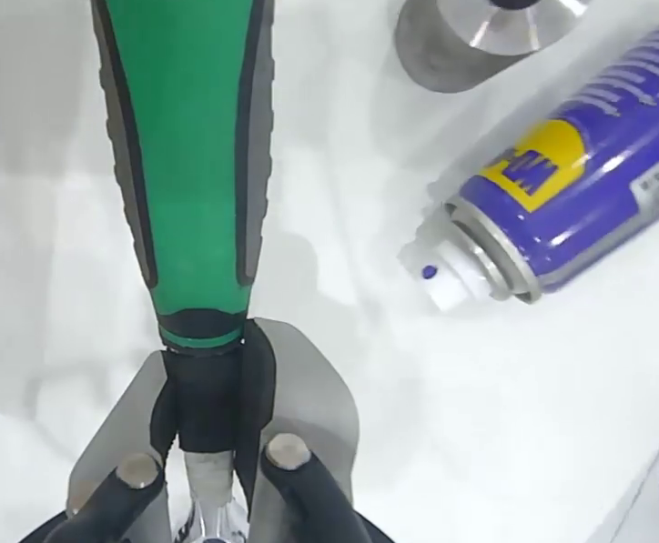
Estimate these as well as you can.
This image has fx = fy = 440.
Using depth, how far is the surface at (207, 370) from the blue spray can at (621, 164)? The distance is about 12.1 centimeters.
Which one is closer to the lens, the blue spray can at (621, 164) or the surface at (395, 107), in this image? the blue spray can at (621, 164)
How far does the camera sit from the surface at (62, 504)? 21.3 centimeters or so.
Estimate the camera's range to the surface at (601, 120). 13.9 centimeters from the camera.
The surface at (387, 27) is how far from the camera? Estimated at 16.7 centimeters.
